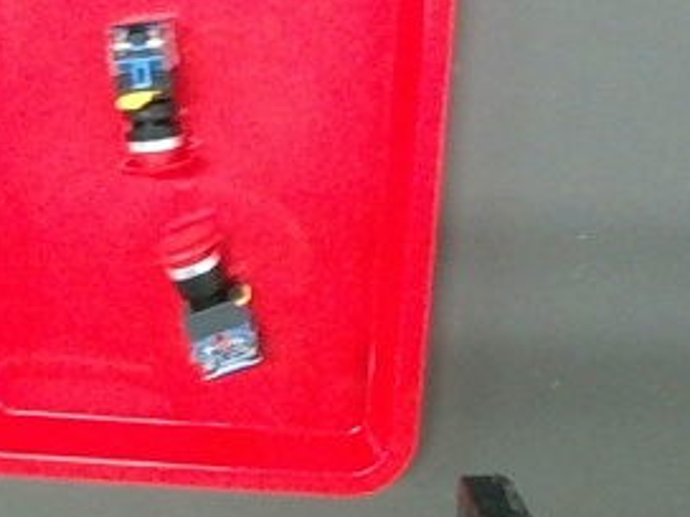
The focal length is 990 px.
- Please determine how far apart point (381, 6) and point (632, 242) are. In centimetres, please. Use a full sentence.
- Going straight from point (381, 6) to point (632, 242) covers 18.7 cm.
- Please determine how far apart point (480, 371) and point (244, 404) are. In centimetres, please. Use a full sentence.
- Going straight from point (480, 371) to point (244, 404) covers 13.3 cm.
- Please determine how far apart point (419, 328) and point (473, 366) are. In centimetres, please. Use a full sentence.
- Going straight from point (419, 328) to point (473, 366) covers 4.8 cm.
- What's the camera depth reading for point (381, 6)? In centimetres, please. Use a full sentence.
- The camera sees point (381, 6) at a depth of 50.0 cm.
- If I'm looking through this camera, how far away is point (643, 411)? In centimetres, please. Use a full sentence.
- The range from the camera to point (643, 411) is 58.0 cm.
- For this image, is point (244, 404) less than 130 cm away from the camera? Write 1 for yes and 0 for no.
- 1
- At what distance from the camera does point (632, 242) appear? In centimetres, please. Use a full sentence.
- The distance between the lens and point (632, 242) is 55.0 cm.
